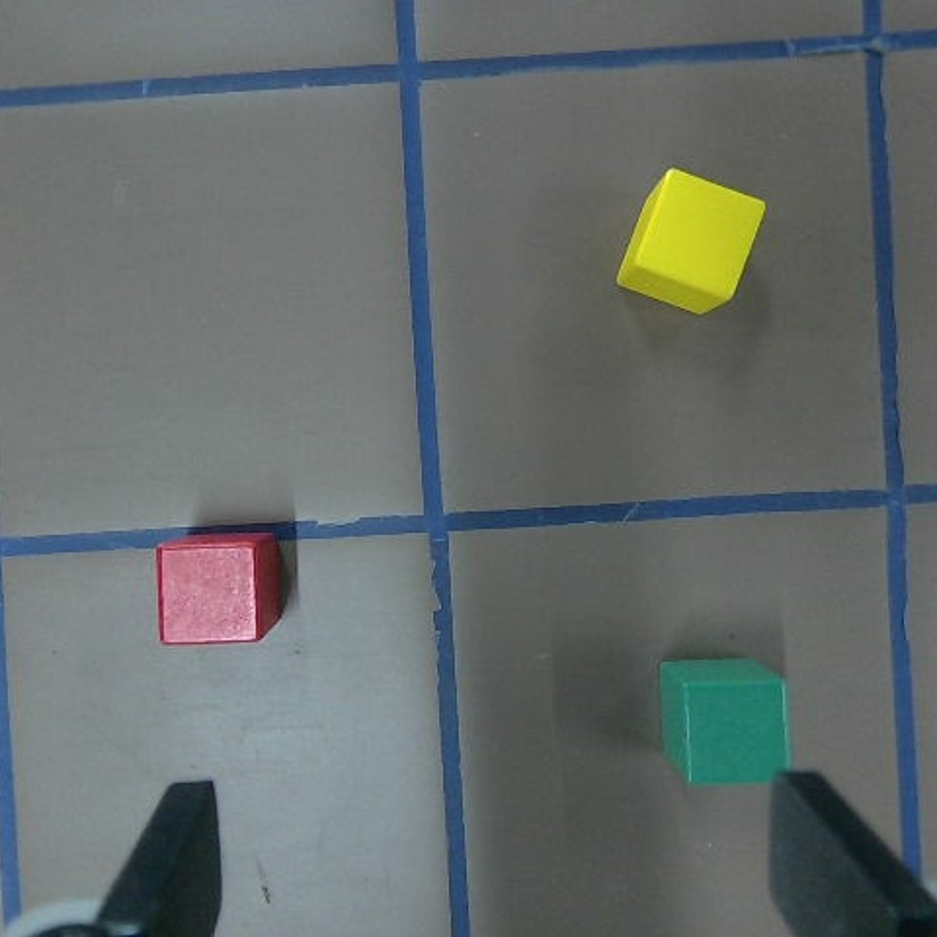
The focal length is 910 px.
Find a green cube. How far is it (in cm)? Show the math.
Pixel: (727, 723)
Edges: (722, 660), (728, 783)
Size in pixels = sqrt((728 - 722)^2 + (783 - 660)^2) = 123 px
True size: about 5.9 cm
Distance = focal length * true size / size in pixels = 910 * 5.9 / 123 = 43.7 cm
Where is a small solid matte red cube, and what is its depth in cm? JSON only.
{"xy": [219, 580], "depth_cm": 43.0}
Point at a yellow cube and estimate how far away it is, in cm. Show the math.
Pixel: (695, 229)
Edges: (669, 301), (713, 182)
Size in pixels = sqrt((713 - 669)^2 + (301 - 182)^2) = 127 px
True size: about 6.0 cm
Distance = focal length * true size / size in pixels = 910 * 6.0 / 127 = 43.0 cm
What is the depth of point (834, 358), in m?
0.475
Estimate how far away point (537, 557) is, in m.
0.479
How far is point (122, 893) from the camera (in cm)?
11.3
